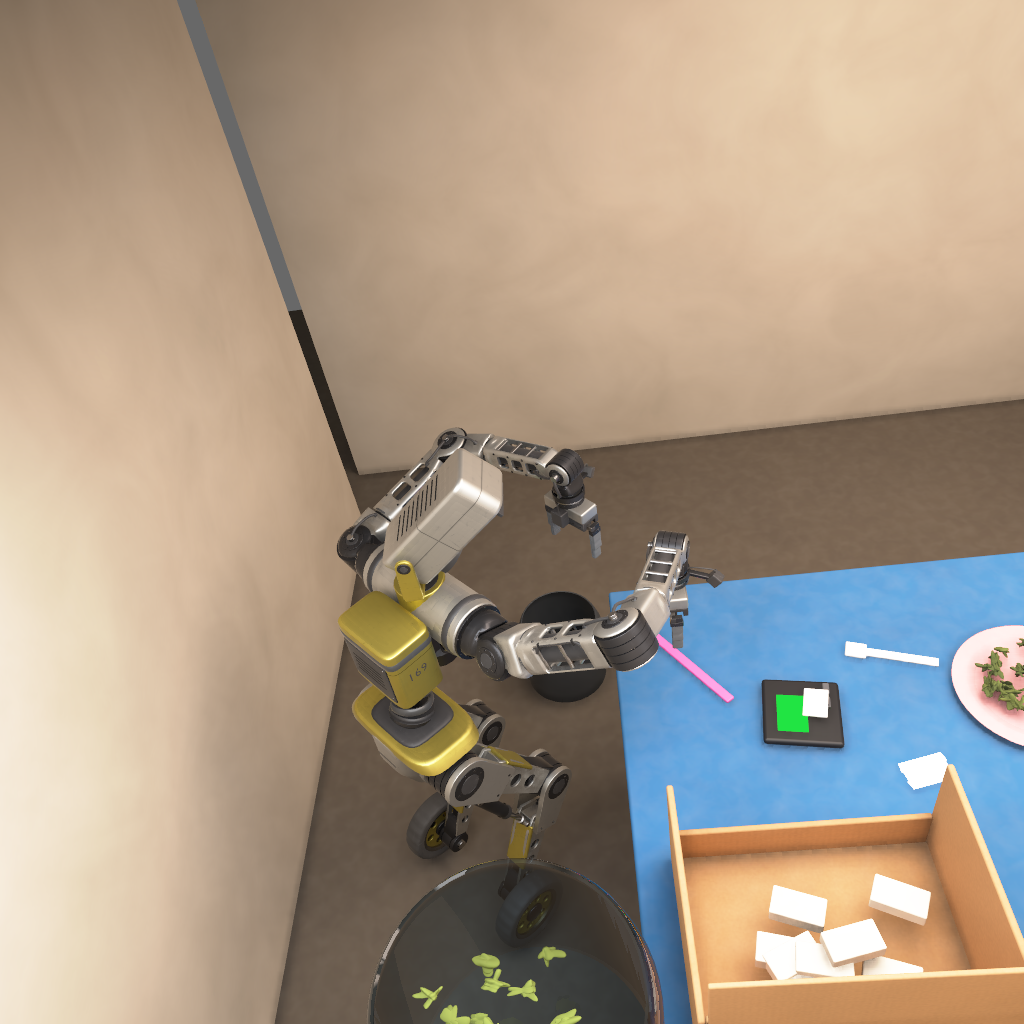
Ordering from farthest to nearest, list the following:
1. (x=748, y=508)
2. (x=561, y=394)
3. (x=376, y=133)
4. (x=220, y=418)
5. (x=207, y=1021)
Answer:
(x=561, y=394), (x=748, y=508), (x=376, y=133), (x=220, y=418), (x=207, y=1021)

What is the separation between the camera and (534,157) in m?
3.043

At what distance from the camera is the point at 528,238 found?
323.7 centimetres

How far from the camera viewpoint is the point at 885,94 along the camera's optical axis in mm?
2901

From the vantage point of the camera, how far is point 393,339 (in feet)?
11.548

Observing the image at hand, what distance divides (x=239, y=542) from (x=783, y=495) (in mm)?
2062

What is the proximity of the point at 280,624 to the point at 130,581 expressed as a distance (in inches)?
32.76

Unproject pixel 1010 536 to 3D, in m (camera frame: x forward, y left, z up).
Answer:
(3.171, -1.737, -0.085)

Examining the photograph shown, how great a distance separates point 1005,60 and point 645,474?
181.9 centimetres

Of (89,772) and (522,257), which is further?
(522,257)

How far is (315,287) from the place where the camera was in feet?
11.062

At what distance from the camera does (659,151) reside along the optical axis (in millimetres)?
3027

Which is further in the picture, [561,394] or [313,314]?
[561,394]

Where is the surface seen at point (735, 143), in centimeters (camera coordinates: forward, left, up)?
(300.8, -73.9, 121.8)

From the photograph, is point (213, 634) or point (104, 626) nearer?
point (104, 626)

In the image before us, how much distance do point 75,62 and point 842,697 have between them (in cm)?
209.0

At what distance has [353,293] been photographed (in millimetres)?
3387

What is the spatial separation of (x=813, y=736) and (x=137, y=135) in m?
2.022

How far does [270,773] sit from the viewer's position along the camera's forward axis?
8.179ft

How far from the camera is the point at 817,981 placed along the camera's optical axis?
46.27 inches

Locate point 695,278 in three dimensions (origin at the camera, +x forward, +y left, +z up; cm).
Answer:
(333.8, -67.3, 85.7)

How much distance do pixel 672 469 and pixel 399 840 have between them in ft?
5.972

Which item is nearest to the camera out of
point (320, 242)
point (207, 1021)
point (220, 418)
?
point (207, 1021)
